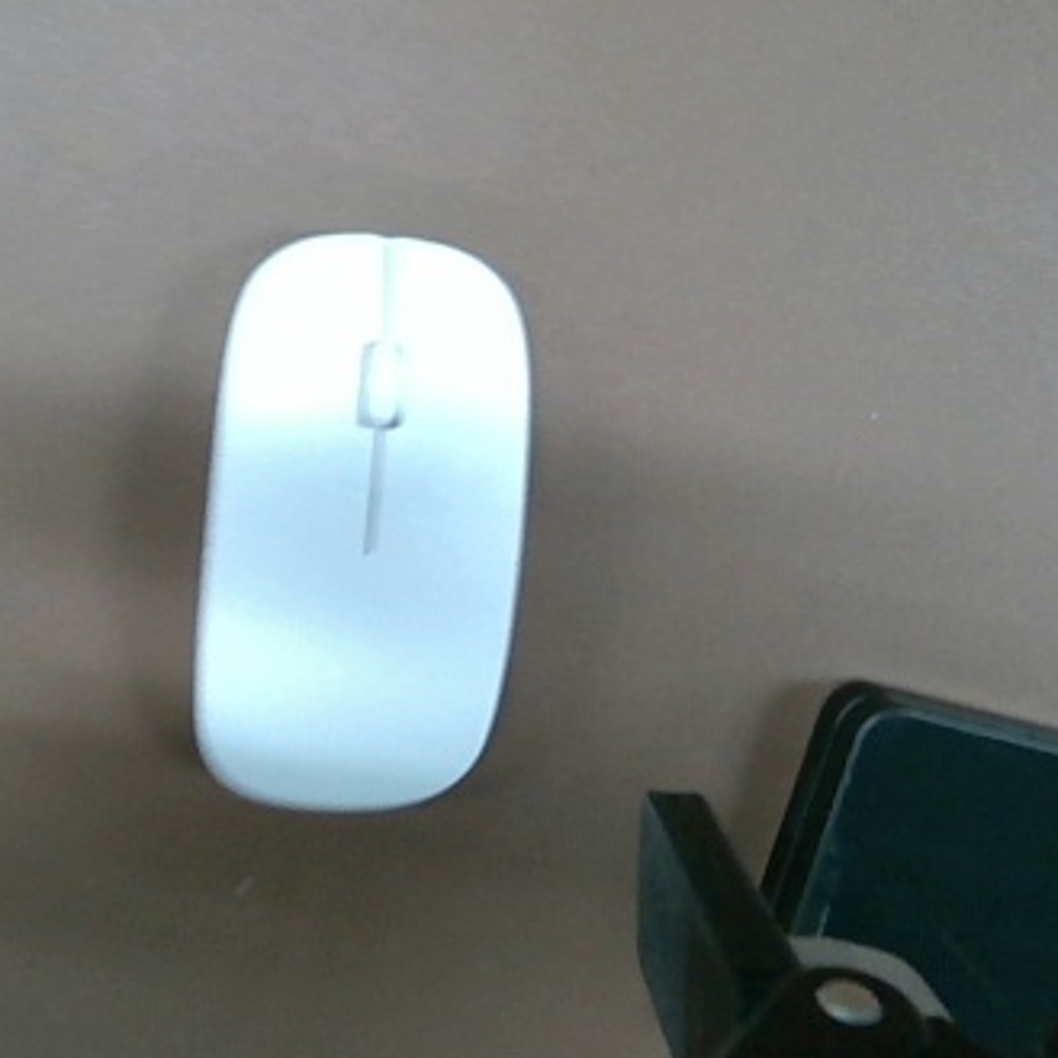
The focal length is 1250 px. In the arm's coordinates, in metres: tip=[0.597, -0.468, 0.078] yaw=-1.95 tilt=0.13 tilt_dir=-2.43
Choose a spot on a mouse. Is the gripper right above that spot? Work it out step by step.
Mouse: pixel (368, 516)
Going straight down, the gripper lands at: (256, 618)
Error right in the picture ≈ 0.021 m
Error up in the picture ≈ 0.019 m
Picture right, in the arm's axes = (cos(yaw), sin(yaw)) = (cos(-1.95), sin(-1.95)) = (-0.370, -0.929)
Picture up, in the arm's axes = (-sin(yaw), cos(yaw)) = (0.929, -0.370)
Move = error right × picture right + error up × picture up = 0.021 × (-0.370, -0.929) + 0.019 × (0.929, -0.370) = (0.010, -0.027) m
New position = tip + move = (0.597, -0.468) + (0.010, -0.027) = (0.607, -0.495) m
Length of the move = √(0.010² + (-0.027)²) = 0.029 m
Lined up (within 0.02 m)? 0.029 ≥ 0.02, so no
